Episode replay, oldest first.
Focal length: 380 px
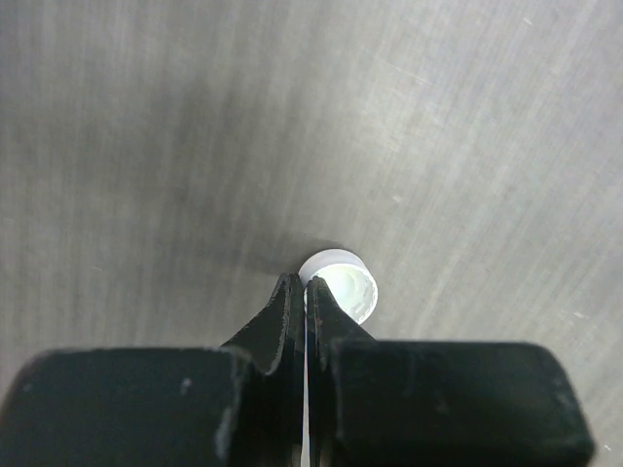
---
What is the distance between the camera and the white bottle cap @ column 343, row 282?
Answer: Maybe 0.154 m.
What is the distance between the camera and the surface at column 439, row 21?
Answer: It's roughly 0.118 m from the lens.
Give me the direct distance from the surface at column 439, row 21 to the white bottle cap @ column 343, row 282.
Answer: 0.097 m or so.
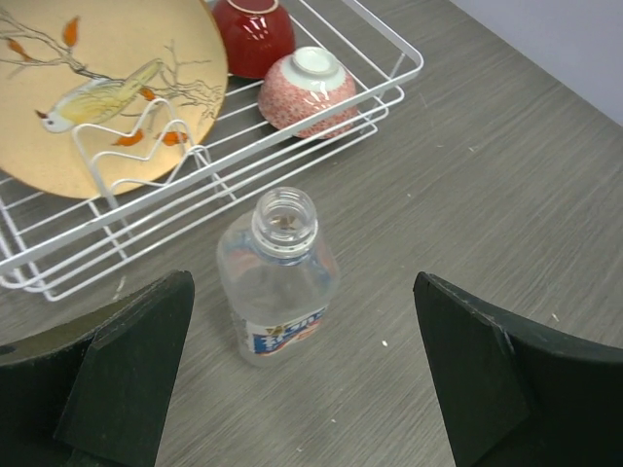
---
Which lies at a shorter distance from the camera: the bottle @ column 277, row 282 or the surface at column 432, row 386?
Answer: The closer one is the bottle @ column 277, row 282.
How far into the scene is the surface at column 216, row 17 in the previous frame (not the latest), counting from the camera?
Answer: About 0.115 m.
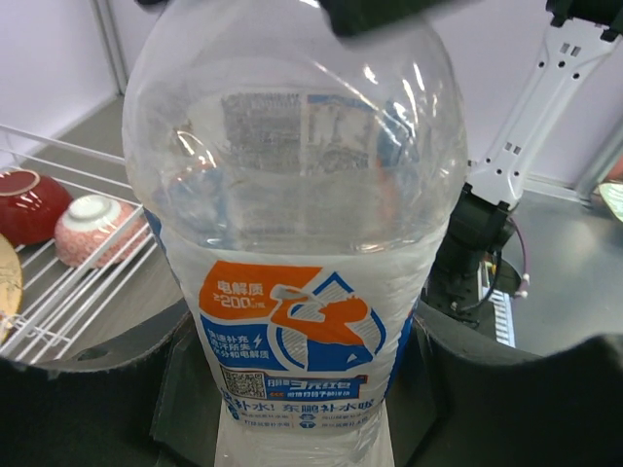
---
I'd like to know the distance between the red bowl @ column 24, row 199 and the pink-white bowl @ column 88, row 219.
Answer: roughly 0.099 m
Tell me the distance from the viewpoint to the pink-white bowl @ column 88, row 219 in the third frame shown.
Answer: Maybe 0.474 m.
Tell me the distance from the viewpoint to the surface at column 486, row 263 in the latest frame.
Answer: Estimated at 0.594 m.
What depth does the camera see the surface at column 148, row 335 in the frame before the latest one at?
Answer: The depth is 0.107 m.
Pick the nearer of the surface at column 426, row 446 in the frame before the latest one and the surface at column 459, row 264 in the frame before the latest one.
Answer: The surface at column 426, row 446 in the frame before the latest one is in front.
